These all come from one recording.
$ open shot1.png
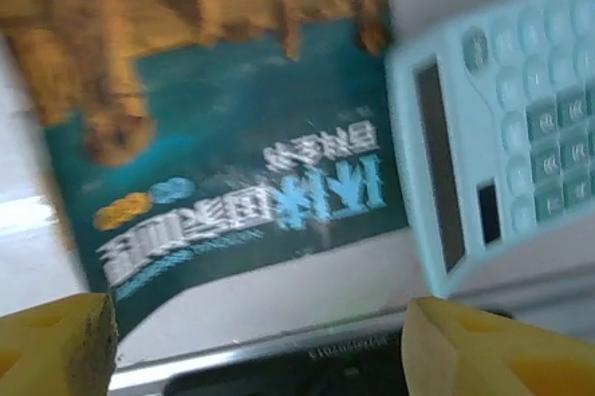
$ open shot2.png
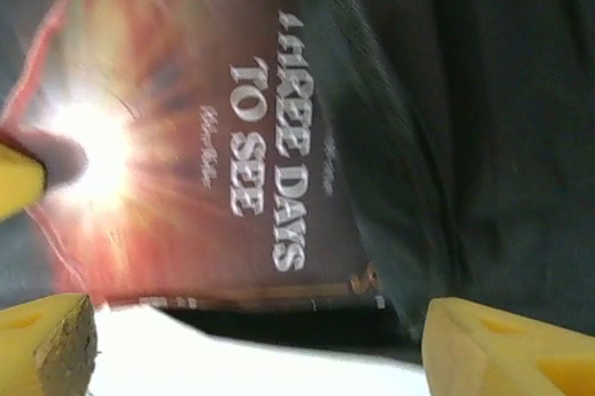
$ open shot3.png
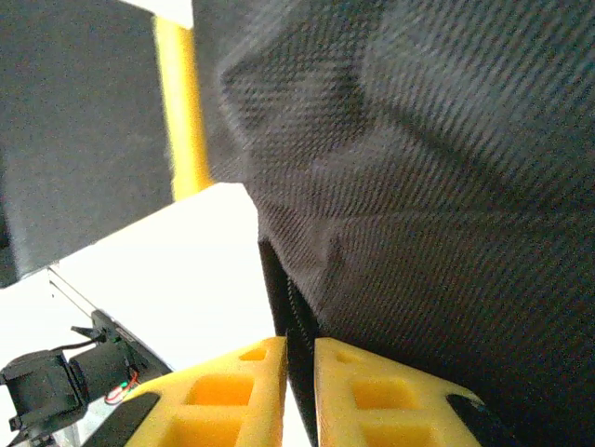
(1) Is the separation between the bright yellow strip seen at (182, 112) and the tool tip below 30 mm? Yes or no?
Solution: No.
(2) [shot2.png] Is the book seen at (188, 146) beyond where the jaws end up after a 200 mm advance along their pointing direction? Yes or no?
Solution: No.
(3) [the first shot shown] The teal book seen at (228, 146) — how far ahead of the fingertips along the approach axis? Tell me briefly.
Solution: 129 mm more.
